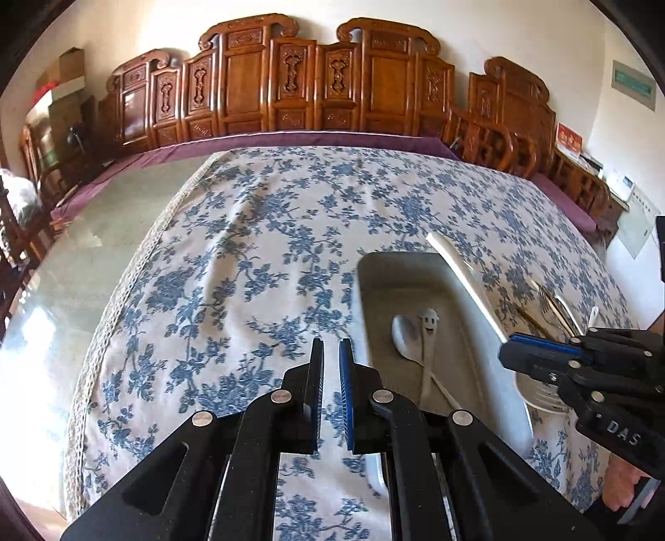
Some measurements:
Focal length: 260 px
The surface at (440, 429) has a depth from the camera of 66 mm.
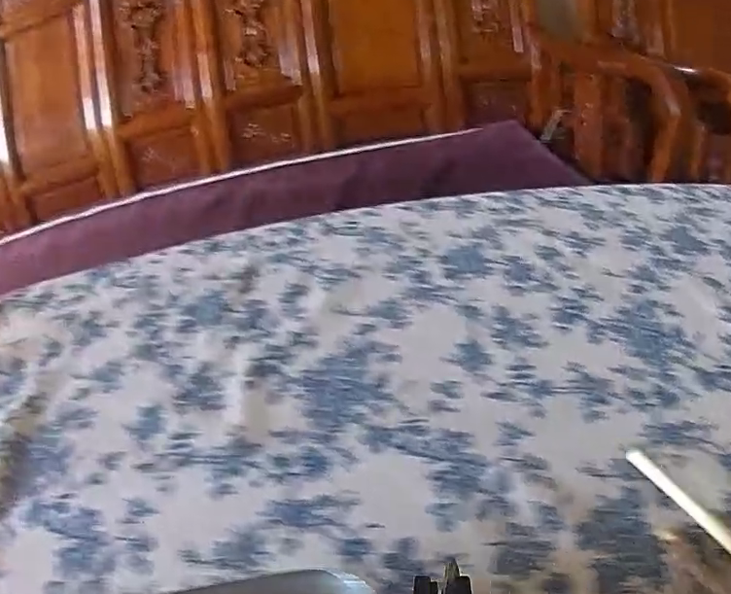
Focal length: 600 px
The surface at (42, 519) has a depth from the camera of 330 mm.
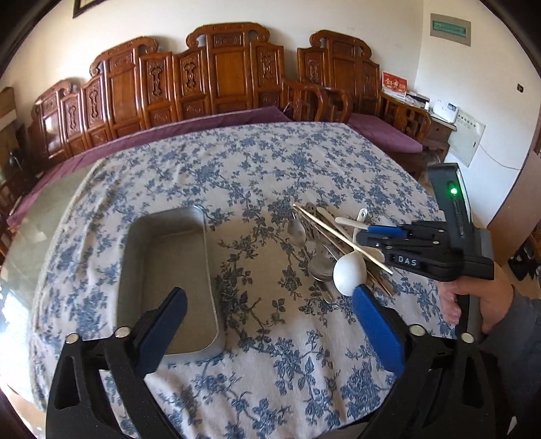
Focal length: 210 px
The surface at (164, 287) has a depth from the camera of 258 mm.
